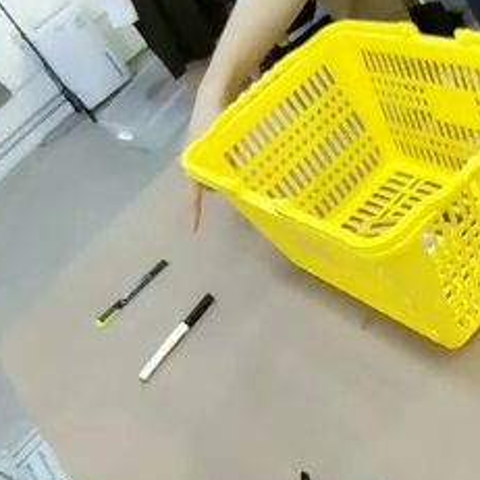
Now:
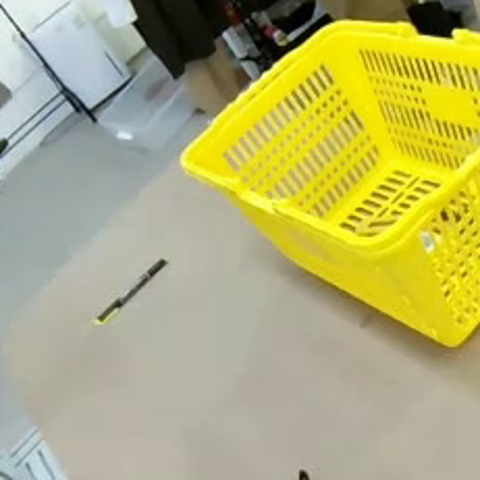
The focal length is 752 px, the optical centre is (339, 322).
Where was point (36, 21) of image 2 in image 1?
[36, 22]
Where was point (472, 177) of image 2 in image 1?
[475, 178]
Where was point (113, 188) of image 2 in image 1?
[114, 188]
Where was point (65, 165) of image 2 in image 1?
[66, 165]
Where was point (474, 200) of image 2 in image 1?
[476, 201]
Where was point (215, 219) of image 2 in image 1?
[216, 220]
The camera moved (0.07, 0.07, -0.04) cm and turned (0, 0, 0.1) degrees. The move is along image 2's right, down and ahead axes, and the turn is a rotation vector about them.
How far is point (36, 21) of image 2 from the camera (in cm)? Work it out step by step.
Match in image 1: (36, 22)
Lens distortion: too large to triangulate
Depth by eye ≈ 402.0 cm
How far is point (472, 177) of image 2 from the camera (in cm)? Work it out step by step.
Match in image 1: (475, 178)
Lens distortion: small
Corrected for the turn = (475, 178) rotated by (0, 0, -0.1) degrees = (475, 178)
Shift in x = 475 − 472 = 3 px, too small to triangulate
Depth by eye ≈ 56.7 cm
